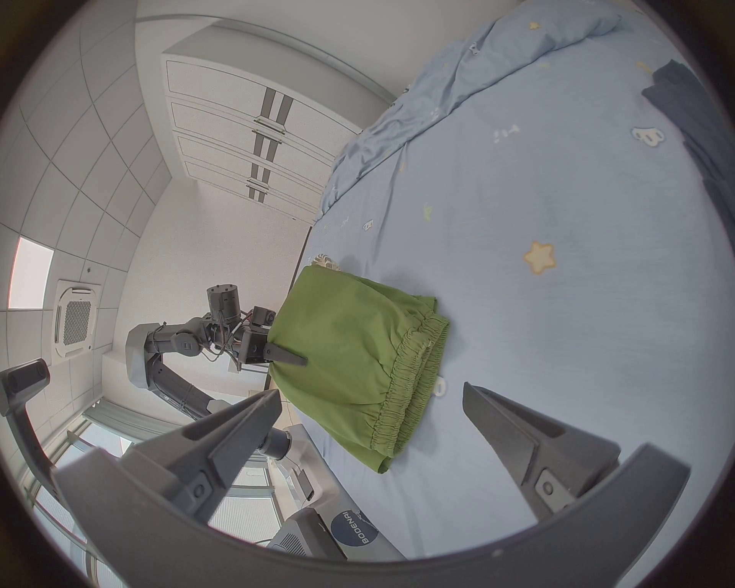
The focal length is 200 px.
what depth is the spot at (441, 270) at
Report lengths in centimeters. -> Approx. 28.4 centimeters
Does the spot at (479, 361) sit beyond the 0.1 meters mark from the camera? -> Yes
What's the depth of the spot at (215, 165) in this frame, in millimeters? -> Approx. 1433 millimeters
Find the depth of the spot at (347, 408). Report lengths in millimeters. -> Approx. 238 millimeters
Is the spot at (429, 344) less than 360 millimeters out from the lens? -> Yes
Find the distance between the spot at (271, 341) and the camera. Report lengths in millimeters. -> Approx. 296 millimeters
